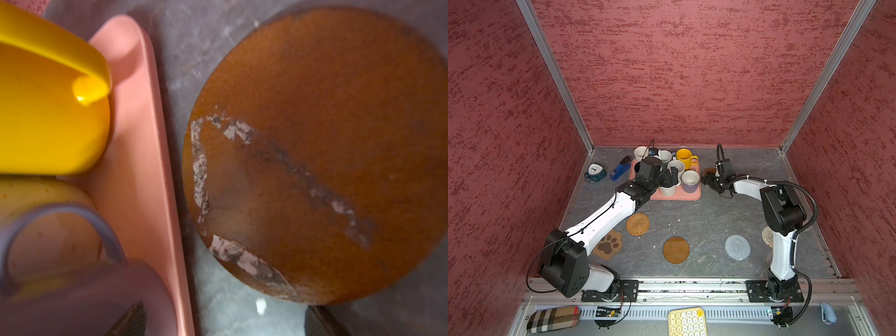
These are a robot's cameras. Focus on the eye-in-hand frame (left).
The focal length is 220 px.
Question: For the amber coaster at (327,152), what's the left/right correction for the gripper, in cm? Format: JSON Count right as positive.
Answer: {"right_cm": 4}

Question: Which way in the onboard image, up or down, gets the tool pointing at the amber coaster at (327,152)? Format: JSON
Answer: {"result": "up"}

